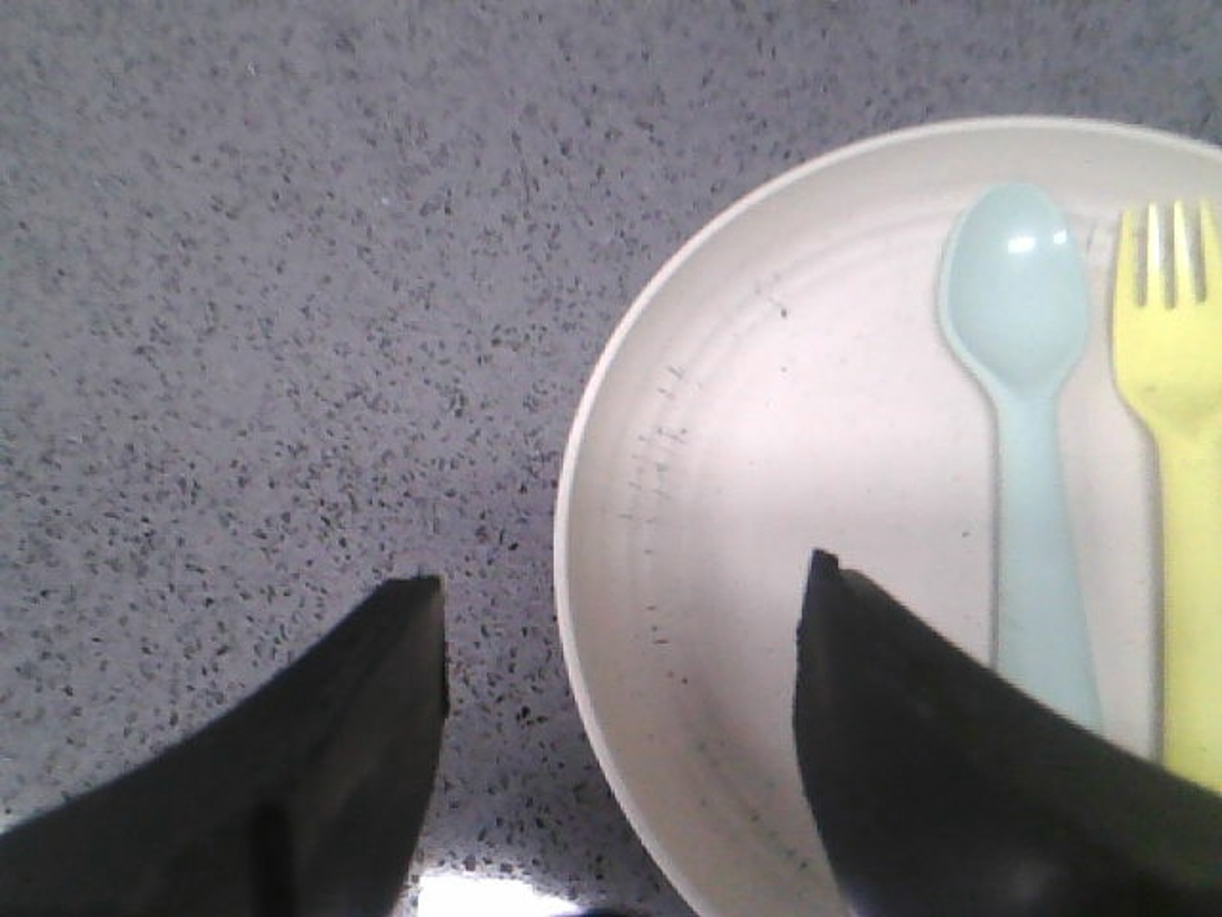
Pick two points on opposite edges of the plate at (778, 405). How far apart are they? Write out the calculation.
Real span: about 13.3 cm
Edges: (561, 475), (1156, 551)
Span in the image = sqrt((1156 - 561)^2 + (551 - 475)^2) = 600 px
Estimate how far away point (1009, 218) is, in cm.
22.7
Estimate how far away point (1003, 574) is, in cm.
20.9
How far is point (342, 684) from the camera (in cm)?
8.7
